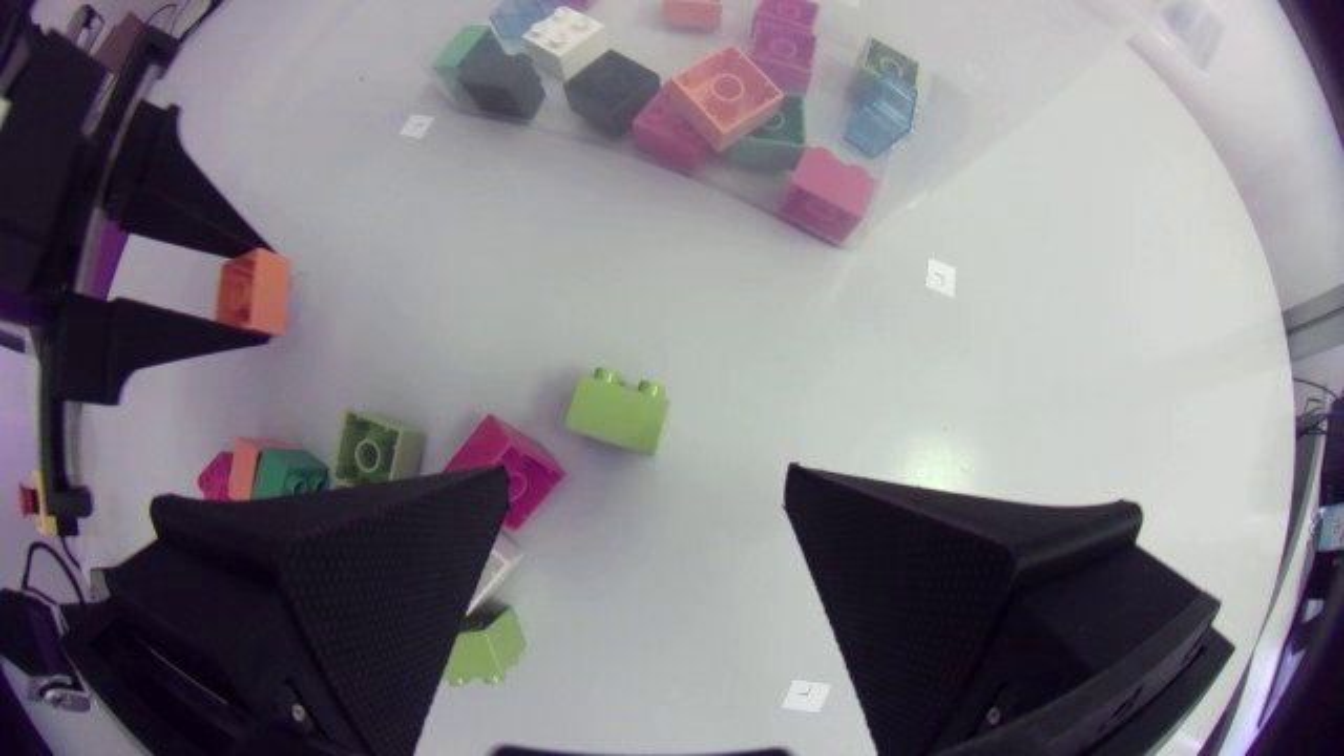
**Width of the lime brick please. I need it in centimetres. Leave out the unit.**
2.1

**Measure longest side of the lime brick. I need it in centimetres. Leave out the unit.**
3.2

